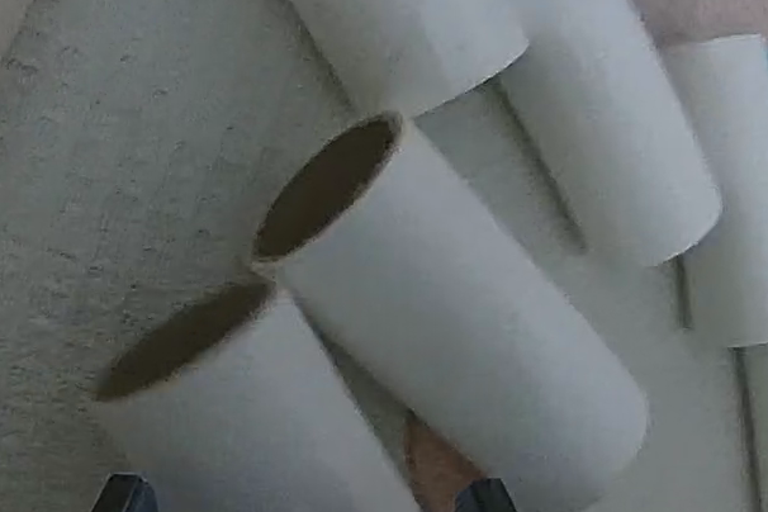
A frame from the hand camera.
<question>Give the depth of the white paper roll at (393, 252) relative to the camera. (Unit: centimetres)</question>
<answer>It's roughly 14.6 cm from the lens.</answer>
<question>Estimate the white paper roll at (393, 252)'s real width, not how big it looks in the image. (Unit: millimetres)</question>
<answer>Somewhere near 41 mm.</answer>
